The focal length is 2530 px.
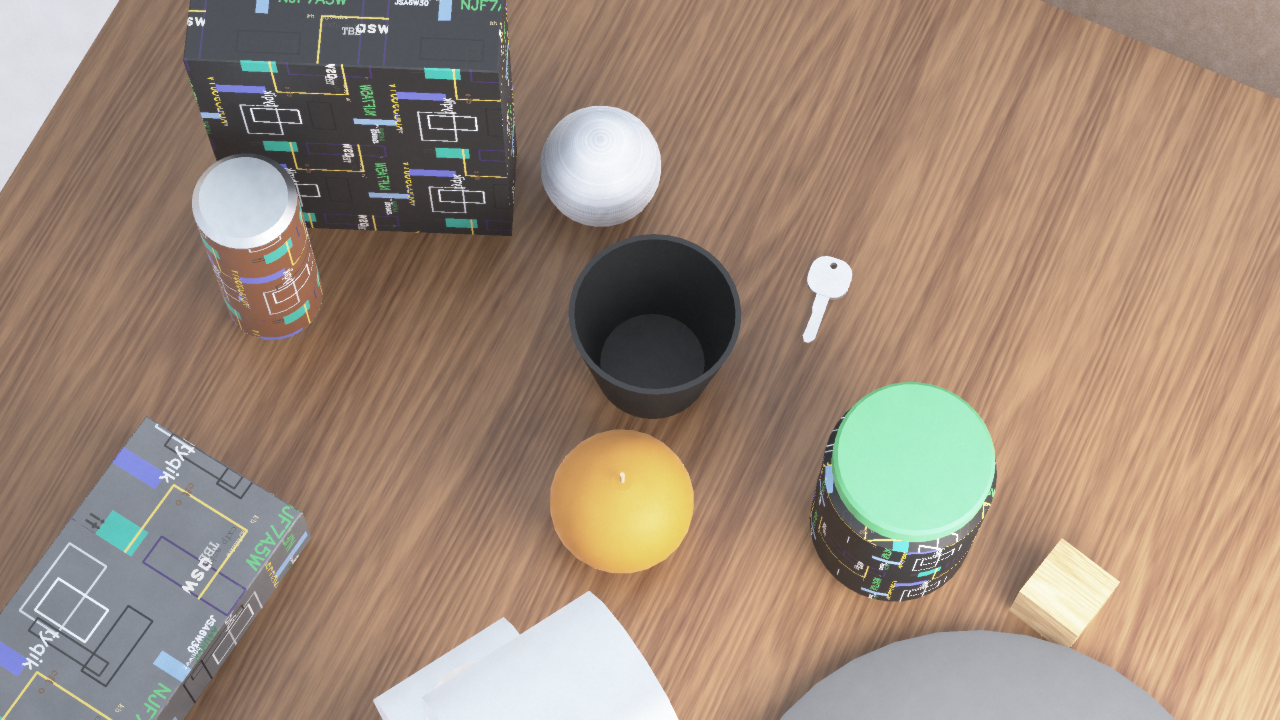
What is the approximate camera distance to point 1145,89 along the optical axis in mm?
1457

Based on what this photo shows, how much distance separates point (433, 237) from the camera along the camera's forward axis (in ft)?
4.652

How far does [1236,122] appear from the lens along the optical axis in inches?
57.11

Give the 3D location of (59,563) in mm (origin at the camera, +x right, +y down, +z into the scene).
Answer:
(-298, 104, 1300)

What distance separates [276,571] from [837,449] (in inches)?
11.99

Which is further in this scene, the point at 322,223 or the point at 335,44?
the point at 322,223

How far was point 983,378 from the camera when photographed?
1.392 meters

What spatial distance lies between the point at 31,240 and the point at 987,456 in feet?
1.798

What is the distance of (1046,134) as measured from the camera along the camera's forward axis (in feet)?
4.744

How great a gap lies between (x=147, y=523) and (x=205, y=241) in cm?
15.0

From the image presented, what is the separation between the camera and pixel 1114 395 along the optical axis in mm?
1390

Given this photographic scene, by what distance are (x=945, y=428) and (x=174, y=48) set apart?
511 millimetres

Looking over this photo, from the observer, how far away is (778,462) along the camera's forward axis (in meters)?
1.373

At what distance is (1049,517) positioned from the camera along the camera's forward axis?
1364 mm

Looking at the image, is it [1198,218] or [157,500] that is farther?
[1198,218]

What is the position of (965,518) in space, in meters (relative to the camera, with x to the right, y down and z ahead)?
(0.160, 0.078, 1.243)

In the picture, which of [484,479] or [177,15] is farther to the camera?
[177,15]
